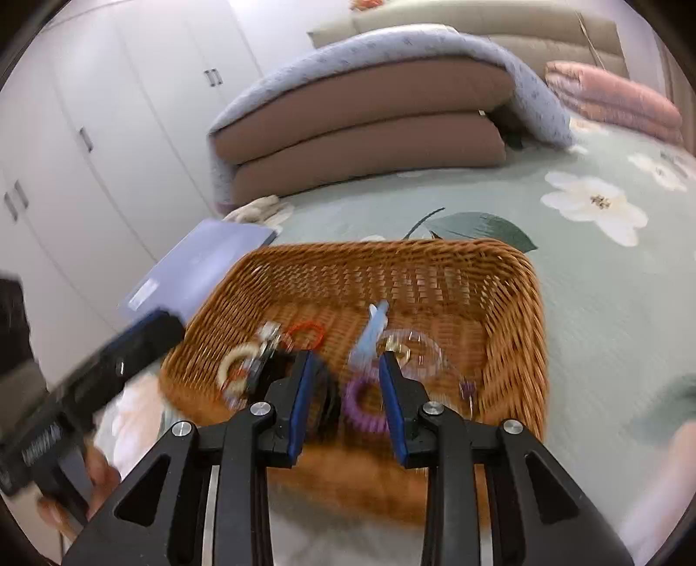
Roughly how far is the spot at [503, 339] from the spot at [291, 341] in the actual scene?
17.7 centimeters
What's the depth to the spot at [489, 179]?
35.8 centimeters
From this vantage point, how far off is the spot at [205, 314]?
23.9 centimeters
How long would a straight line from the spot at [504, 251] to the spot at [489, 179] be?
27.0 centimeters
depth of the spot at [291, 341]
23.9 centimeters
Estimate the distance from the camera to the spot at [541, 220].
25.8 centimeters
